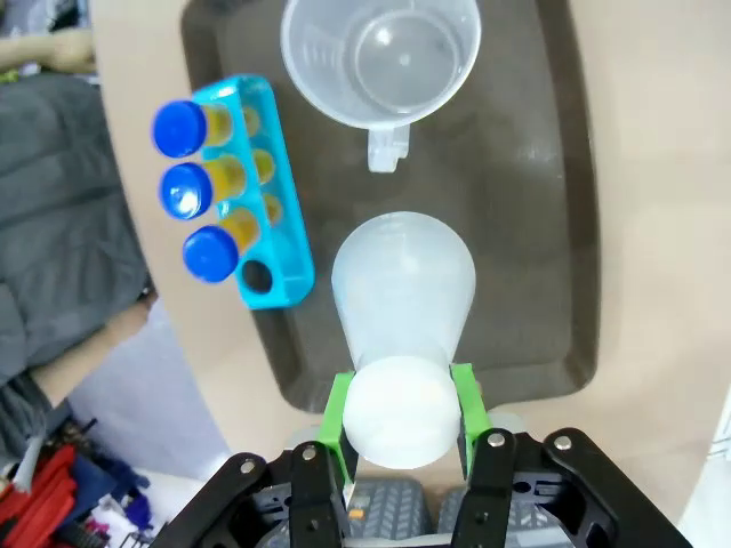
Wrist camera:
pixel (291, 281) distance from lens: 309 mm.
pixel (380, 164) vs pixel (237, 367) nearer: Pixel (380, 164).
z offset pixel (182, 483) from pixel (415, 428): 2015 mm.
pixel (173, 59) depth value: 306 mm.
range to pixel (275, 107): 296 mm.
